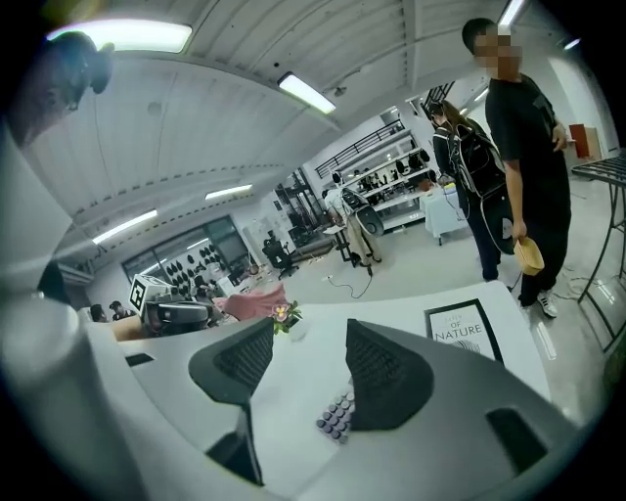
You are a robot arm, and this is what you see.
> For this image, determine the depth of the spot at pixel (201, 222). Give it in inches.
About 155 inches
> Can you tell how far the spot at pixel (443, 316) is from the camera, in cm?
About 29 centimetres
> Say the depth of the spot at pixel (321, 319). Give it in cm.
About 55 centimetres
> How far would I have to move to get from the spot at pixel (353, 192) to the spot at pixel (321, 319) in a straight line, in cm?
About 194 centimetres
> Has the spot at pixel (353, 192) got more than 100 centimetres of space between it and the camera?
Yes
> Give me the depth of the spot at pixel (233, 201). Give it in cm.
About 464 centimetres
